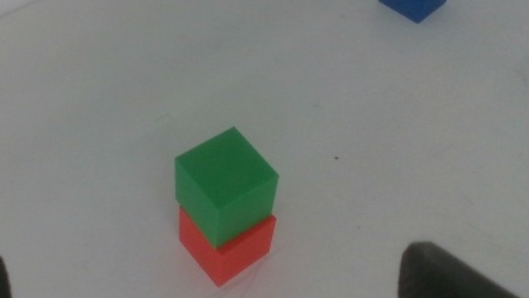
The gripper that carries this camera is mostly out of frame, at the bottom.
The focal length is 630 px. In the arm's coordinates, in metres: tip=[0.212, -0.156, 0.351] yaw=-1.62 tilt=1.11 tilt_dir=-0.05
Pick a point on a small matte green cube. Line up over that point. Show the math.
Small matte green cube: pixel (228, 180)
Going straight down, the gripper lands: below the picture
Gap right in the picture ≈ 0.019 m
Gap up in the picture ≈ 0.190 m
Picture right, in the arm's axes = (cos(yaw), sin(yaw)) = (cos(-1.62), sin(-1.62)) = (-0.049, -0.999)
Picture up, in the arm's axes = (-sin(yaw), cos(yaw)) = (0.999, -0.049)
Move = gap right × picture right + gap up × picture up = 0.019 × (-0.049, -0.999) + 0.190 × (0.999, -0.049) = (0.189, -0.028) m
Target = tip + move = (0.212, -0.156) + (0.189, -0.028) = (0.401, -0.184) m
Distance to move = √(0.189² + (-0.028)²) = 0.191 m
Already lined up (within 0.02 m)? 0.191 ≥ 0.02, so no
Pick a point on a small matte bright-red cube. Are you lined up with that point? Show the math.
Small matte bright-red cube: pixel (228, 249)
Going straight down, the gripper lands: below the picture
Gap right in the picture ≈ 0.019 m
Gap up in the picture ≈ 0.176 m
Picture right, in the arm's axes = (cos(yaw), sin(yaw)) = (cos(-1.62), sin(-1.62)) = (-0.049, -0.999)
Picture up, in the arm's axes = (-sin(yaw), cos(yaw)) = (0.999, -0.049)
Move = gap right × picture right + gap up × picture up = 0.019 × (-0.049, -0.999) + 0.176 × (0.999, -0.049) = (0.175, -0.028) m
Target = tip + move = (0.212, -0.156) + (0.175, -0.028) = (0.387, -0.184) m
Distance to move = √(0.175² + (-0.028)²) = 0.177 m
Lined up (within 0.02 m)? 0.177 ≥ 0.02, so no
